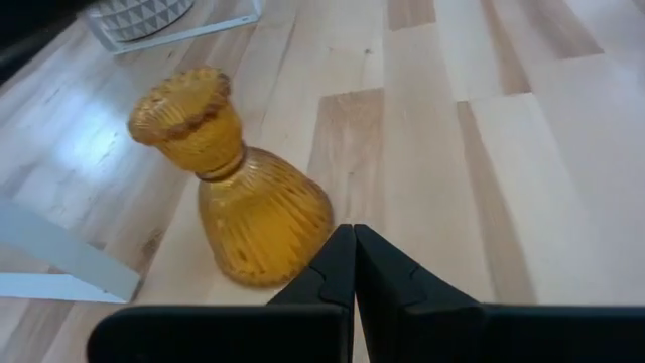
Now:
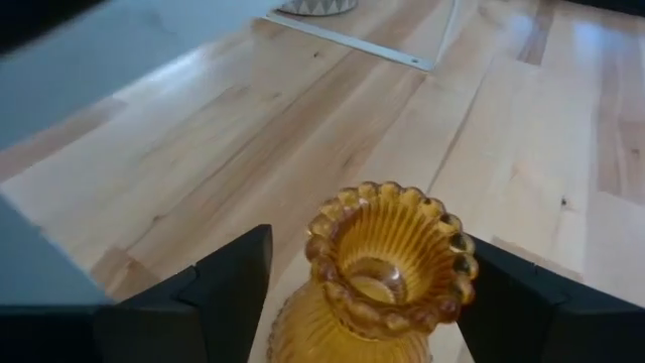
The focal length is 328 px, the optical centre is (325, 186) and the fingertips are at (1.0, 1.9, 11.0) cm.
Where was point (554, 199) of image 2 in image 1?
[359, 52]
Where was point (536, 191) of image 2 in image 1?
[346, 54]
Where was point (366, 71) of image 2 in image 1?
[210, 46]
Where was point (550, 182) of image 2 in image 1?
[355, 44]
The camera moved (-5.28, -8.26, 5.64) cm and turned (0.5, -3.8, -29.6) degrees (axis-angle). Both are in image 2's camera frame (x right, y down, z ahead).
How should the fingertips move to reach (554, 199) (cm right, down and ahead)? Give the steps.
Match in image 1: (359, 52)
Lens distortion: small
With the camera's turn undone = (359, 52) rotated by (-0.5, 3.8, 29.6) degrees = (442, 93)
Parallax in x = 442 - 554 = -112 px
Pixels from centre = 442 - 325 = 117 px
Depth = (focal length * move right - pixels from centre * move ahead) / parallax = (328 * (-5.28) - 117 * 5.64) / (-112) = (-1731.84 - 659.88) / (-112) = -2391.72 / (-112) = 21.4 cm
Right of the camera: about 15.2 cm
Down from the camera: about 0.9 cm
Offset = (right, down, depth) - fingertips = (15.2, 0.9, 21.4) - (1.0, 1.9, 11.0) = (14.2, -1.0, 10.4) cm
Between the fingers? no
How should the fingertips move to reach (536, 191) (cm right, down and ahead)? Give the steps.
Match in image 1: (346, 54)
Lens distortion: small
With the camera's turn undone = (346, 54) rotated by (-0.5, 3.8, 29.6) degrees = (429, 89)
Parallax in x = 429 - 536 = -107 px
Pixels from centre = 429 - 325 = 104 px
Depth = (focal length * move right - pixels from centre * move ahead) / parallax = (328 * (-5.28) - 104 * 5.64) / (-107) = (-1731.84 - 586.56) / (-107) = -2318.4 / (-107) = 21.7 cm
Right of the camera: about 14.2 cm
Down from the camera: about 0.3 cm
Offset = (right, down, depth) - fingertips = (14.2, 0.3, 21.7) - (1.0, 1.9, 11.0) = (13.2, -1.6, 10.7) cm
Between the fingers? no
